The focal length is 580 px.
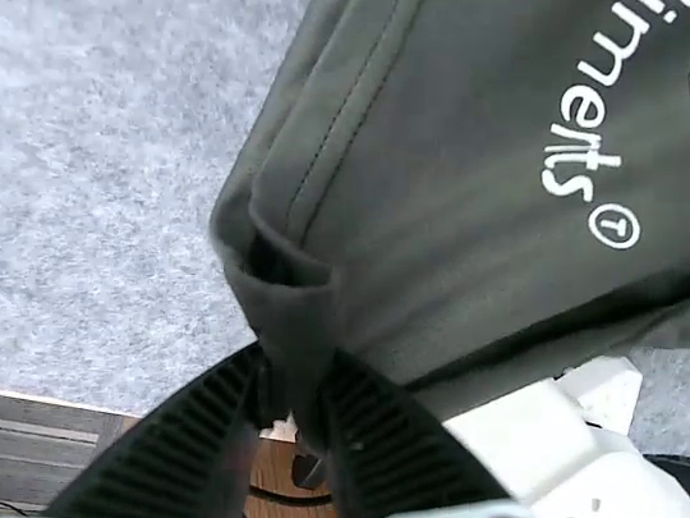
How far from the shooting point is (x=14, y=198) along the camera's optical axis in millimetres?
158

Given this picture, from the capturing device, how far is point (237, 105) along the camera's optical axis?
0.511 ft

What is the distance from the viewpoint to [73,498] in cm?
8.1

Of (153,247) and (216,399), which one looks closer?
(216,399)

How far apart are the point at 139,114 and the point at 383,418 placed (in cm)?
10.4

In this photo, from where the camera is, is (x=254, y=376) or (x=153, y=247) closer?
(x=254, y=376)

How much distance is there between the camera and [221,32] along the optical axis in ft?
0.48

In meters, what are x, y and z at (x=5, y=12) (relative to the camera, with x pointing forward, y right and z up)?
(0.135, -0.081, 0.059)

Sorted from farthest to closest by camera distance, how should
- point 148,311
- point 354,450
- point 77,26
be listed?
point 148,311 → point 77,26 → point 354,450

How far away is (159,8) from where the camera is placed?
14.2 cm

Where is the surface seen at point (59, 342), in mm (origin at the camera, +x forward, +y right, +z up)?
(182, -92, -27)

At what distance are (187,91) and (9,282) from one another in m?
0.08

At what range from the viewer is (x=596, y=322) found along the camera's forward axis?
191 mm

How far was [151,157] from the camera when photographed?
158 millimetres

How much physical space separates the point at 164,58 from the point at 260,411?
0.303 feet

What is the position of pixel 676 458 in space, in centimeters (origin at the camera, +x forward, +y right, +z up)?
(28.3, 15.6, -9.4)

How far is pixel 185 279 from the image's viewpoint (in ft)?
0.59

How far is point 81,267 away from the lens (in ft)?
0.56

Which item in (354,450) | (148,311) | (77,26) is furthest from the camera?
(148,311)

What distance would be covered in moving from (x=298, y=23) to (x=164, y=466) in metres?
0.11

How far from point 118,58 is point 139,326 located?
0.08 meters

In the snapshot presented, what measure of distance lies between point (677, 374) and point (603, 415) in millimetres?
56

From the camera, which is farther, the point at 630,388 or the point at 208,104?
the point at 630,388
